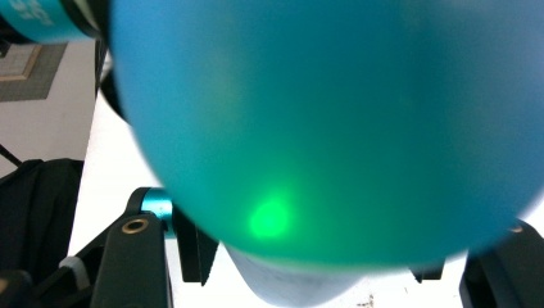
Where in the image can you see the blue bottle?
(334, 116)

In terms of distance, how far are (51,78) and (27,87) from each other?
0.113m

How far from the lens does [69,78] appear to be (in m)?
1.388

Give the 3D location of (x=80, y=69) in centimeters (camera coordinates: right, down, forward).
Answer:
(-98.1, -42.9, 141.9)

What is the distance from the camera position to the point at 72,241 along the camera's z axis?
24.2 centimetres

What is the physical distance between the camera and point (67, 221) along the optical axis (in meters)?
0.364

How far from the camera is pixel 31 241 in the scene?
0.343 meters

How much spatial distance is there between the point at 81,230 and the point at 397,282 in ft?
0.902

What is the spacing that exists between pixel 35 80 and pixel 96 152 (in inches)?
60.23

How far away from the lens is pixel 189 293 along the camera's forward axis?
0.221 metres

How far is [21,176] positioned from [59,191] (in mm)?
58

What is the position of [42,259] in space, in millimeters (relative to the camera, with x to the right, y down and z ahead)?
(-284, 132, 343)

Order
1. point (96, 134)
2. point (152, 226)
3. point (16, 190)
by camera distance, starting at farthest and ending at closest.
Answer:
1. point (16, 190)
2. point (96, 134)
3. point (152, 226)

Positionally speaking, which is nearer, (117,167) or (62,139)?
(117,167)

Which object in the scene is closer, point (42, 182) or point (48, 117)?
point (42, 182)

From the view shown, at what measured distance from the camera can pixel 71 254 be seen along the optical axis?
0.238 meters

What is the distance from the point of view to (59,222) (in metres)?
0.361

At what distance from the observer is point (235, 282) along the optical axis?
0.226m
